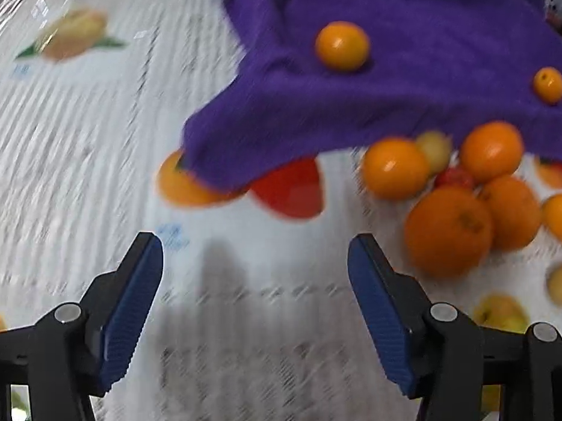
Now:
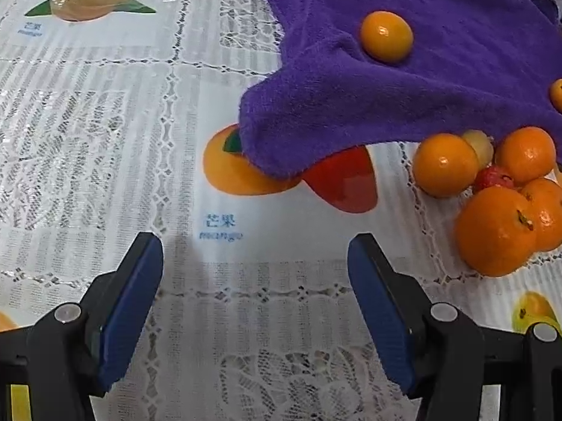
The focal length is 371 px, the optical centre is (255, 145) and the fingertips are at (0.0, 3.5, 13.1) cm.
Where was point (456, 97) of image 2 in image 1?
[398, 102]
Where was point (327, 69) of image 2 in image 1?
[259, 89]
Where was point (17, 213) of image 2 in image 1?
[7, 230]
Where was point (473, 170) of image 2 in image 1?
[421, 172]
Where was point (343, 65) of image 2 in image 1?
[276, 84]
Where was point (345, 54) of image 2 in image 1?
[283, 72]
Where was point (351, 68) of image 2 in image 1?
[284, 86]
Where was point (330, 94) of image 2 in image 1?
[264, 111]
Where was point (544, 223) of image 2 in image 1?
[505, 221]
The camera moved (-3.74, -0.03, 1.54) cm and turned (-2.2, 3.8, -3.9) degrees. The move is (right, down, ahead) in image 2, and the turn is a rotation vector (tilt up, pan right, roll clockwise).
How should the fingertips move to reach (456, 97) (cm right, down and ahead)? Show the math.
Same point in image 1: (398, 102)
Lens distortion: too large to triangulate
Depth ≈ 17.3 cm
Right of the camera ≈ 10.6 cm
Down from the camera ≈ -2.5 cm
Offset = (right, down, depth) − fingertips = (10.6, -2.5, 17.3) − (0.0, 3.5, 13.1) = (10.6, -6.0, 4.2) cm
Would the fingertips close on that exact spot? no
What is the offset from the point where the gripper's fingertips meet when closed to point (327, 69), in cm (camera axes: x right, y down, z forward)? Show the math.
Same point in image 1: (259, 89)
Lens distortion: small
With the camera's turn undone = (259, 89) rotated by (2.2, -3.8, 3.9) degrees = (239, 74)
Disparity in x = 239 − 327 = -88 px
Pixels from centre = 239 − 255 = -16 px
Depth = (focal length × move right − pixels from centre × move ahead) / disparity = (371 × (-3.74) − (-16) × 1.54) / (-88) = (-1387.54 − (-24.64)) / (-88) = -1362.9 / (-88) = 15.5 cm
Right of the camera = (x − centre x) × depth / focal length = (327 − 255) × 15.5 / 371 = 3.0 cm
Down from the camera = (y − centre y) × depth / focal length = (69 − 145) × 15.5 / 371 = -3.2 cm
Offset = (right, down, depth) − fingertips = (3.0, -3.2, 15.5) − (0.0, 3.5, 13.1) = (3.0, -6.7, 2.4) cm
Would the fingertips close on that exact spot? no
